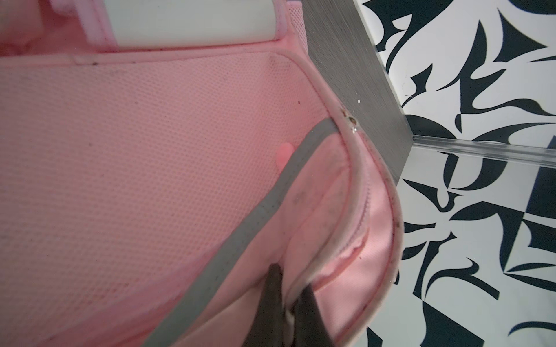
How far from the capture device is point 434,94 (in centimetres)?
52.2

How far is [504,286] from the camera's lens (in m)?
0.494

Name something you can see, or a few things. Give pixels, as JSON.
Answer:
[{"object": "bag", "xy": [151, 150]}, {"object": "grey reflective strip", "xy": [255, 216]}]

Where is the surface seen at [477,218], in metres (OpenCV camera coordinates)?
(0.566, 0.145, 0.570)

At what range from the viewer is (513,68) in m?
0.380

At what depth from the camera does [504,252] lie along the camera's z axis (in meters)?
0.514

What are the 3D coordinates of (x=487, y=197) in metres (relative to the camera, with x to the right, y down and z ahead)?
(0.598, 0.089, 0.572)

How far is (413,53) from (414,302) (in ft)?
2.153

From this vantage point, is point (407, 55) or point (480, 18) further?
point (407, 55)

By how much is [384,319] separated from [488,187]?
0.497 metres

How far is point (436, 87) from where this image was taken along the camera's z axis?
0.500 m

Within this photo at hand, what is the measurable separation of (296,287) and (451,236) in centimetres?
73.9

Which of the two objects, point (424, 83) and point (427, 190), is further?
point (427, 190)

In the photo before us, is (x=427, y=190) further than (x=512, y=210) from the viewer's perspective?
Yes

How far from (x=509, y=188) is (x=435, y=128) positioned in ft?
0.796

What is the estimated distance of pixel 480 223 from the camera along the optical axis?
22.15 inches

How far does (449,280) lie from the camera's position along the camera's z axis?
0.561 metres

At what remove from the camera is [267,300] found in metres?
0.069
